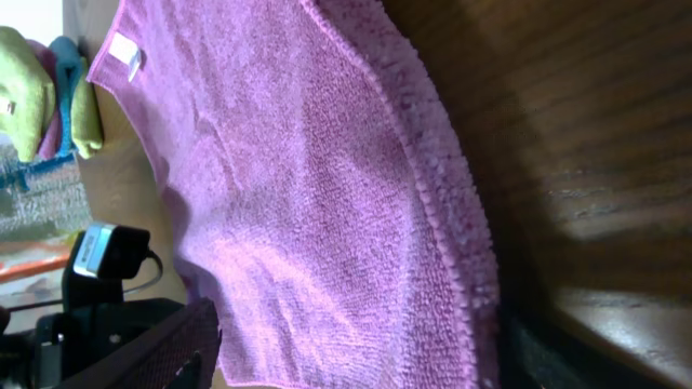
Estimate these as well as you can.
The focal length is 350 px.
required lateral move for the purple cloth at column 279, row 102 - Left
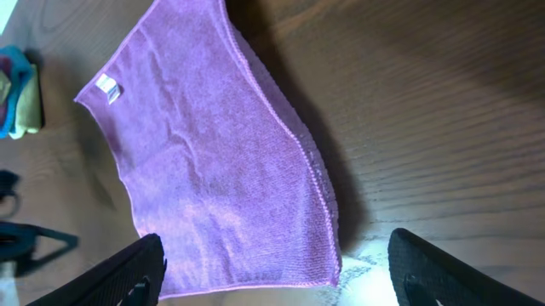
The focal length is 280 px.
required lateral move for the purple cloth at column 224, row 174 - Left
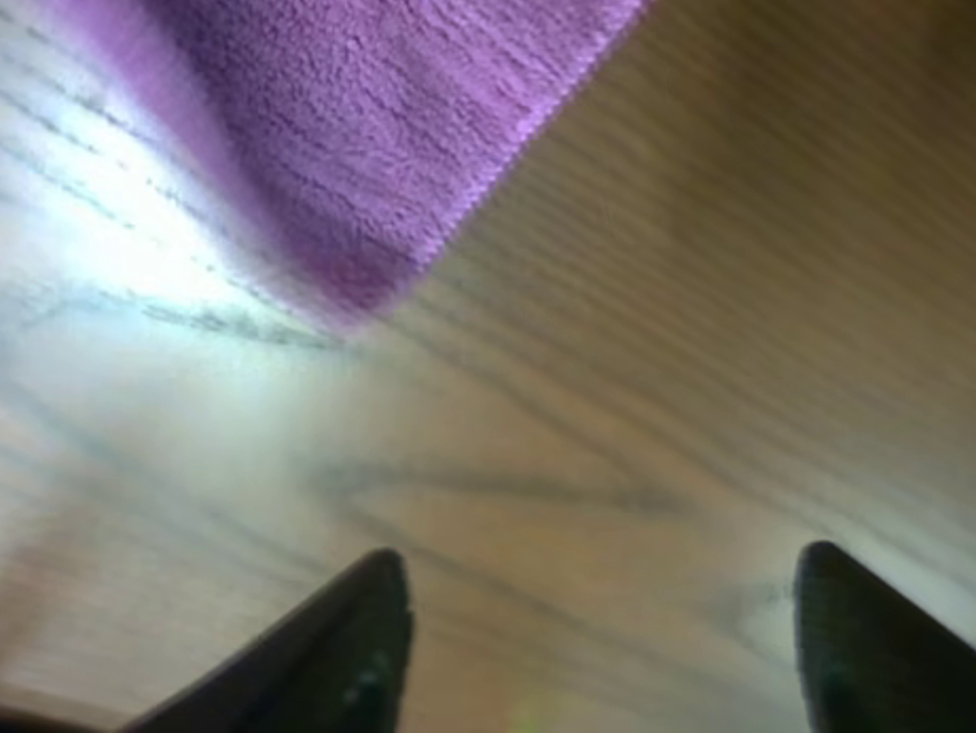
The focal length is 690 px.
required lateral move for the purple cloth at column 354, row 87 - Left
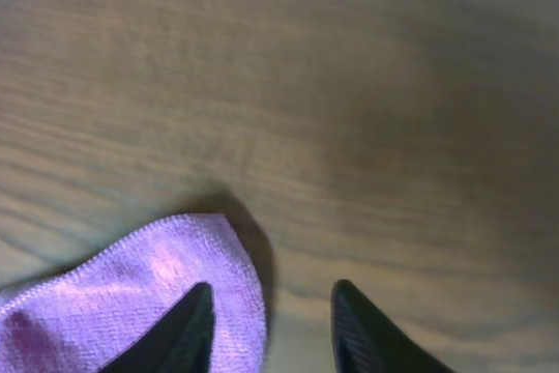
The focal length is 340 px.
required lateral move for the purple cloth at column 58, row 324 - Left
